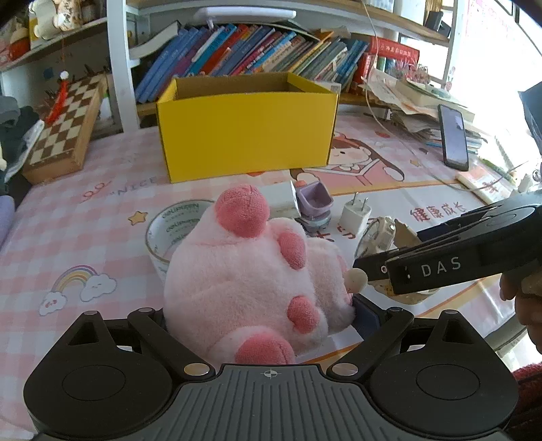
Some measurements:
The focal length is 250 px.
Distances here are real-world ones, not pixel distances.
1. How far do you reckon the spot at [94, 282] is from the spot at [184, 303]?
18.8 centimeters
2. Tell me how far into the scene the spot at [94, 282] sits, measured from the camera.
20.8 centimeters
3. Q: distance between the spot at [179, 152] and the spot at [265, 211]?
25.0 centimeters
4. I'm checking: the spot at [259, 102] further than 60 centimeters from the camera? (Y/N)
N
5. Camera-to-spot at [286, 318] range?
9.4 centimeters
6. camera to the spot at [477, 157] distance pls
53.2 centimeters
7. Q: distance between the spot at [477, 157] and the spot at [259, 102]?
67.1 centimeters
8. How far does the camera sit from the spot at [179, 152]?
30.2 centimeters
